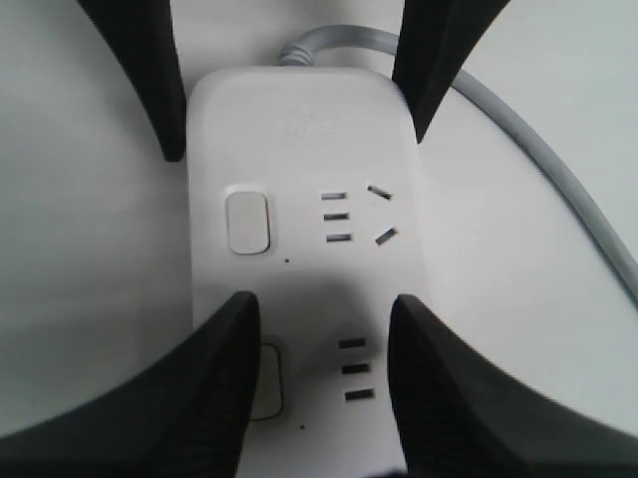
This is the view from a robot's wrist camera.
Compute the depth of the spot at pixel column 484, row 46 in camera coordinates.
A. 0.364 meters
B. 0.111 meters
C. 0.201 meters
C
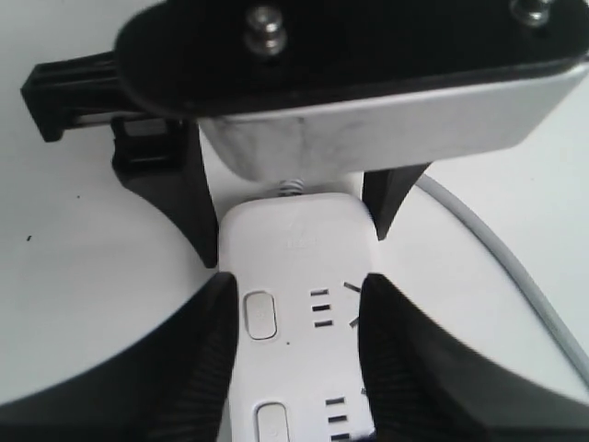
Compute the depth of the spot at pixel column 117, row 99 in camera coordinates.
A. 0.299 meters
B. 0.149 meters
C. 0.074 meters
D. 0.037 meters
B
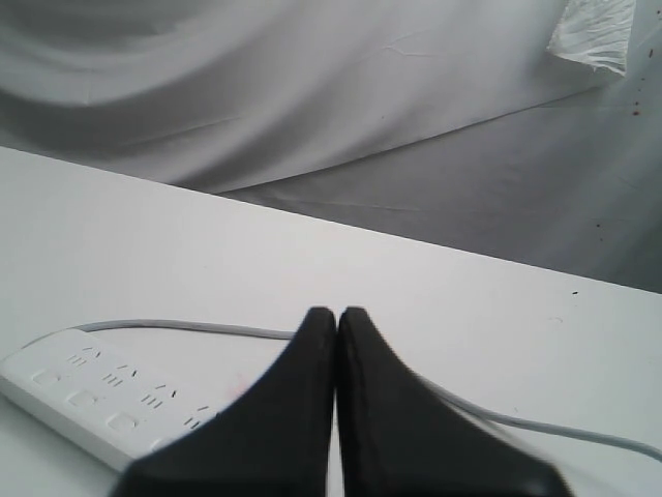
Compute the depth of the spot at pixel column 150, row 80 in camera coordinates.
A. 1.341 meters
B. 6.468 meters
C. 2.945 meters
A
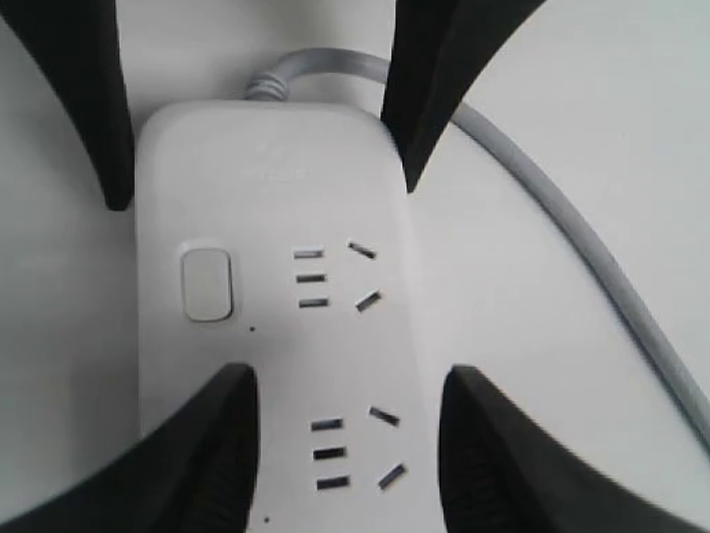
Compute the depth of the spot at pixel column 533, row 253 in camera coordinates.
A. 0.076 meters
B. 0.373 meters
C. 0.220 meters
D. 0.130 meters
C
